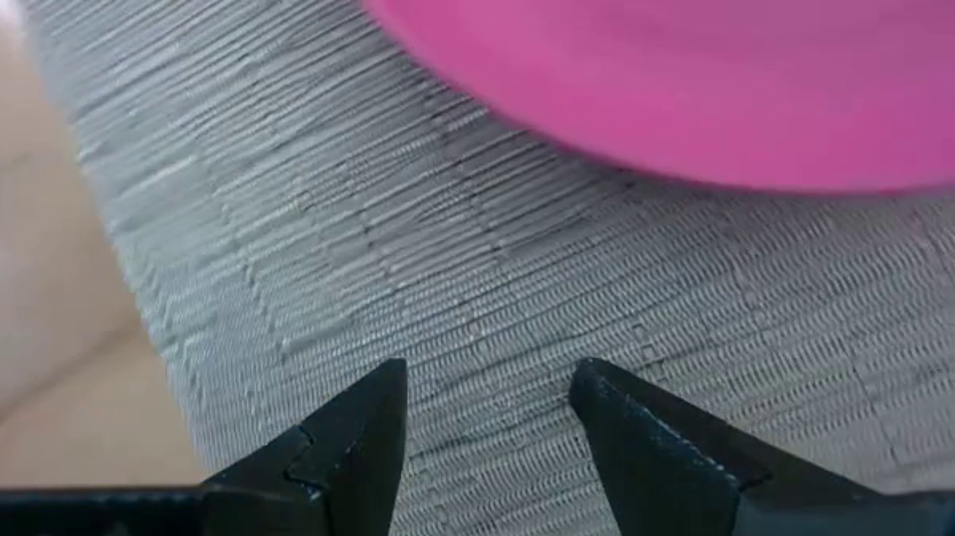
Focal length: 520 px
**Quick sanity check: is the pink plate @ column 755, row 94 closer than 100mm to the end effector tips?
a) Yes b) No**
a)

